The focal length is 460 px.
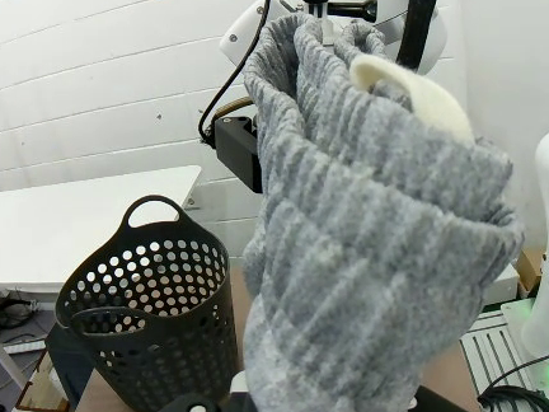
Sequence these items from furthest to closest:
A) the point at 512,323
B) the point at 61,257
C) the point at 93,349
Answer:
the point at 61,257 > the point at 512,323 > the point at 93,349

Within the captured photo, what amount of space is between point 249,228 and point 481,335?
1.20 m

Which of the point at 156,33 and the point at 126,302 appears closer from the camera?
the point at 126,302

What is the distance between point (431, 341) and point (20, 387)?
78.27 inches

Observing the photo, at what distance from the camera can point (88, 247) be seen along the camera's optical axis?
3.454ft

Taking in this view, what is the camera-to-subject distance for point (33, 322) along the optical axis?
2.02 meters

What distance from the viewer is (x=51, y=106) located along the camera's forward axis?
166.7 centimetres

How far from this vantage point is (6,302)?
2.18 m

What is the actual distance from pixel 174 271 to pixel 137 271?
61 mm

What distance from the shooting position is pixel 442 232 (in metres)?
0.07

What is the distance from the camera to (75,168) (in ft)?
5.83

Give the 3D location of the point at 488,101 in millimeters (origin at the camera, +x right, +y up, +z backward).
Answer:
(805, 386, -1566)

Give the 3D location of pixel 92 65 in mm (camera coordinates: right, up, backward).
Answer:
(-689, 532, -1593)

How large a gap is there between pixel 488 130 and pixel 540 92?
272mm

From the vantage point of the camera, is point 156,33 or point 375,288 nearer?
point 375,288

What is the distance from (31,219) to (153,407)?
0.91 m

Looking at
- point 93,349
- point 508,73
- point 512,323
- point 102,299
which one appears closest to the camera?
point 93,349

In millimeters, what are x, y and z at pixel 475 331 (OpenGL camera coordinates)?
(399, -248, -829)

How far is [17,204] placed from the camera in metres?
1.37

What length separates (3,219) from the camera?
127.6 cm

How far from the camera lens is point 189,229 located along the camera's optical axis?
0.66 m

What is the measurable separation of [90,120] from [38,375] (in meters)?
1.02

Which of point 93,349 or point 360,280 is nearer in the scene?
point 360,280
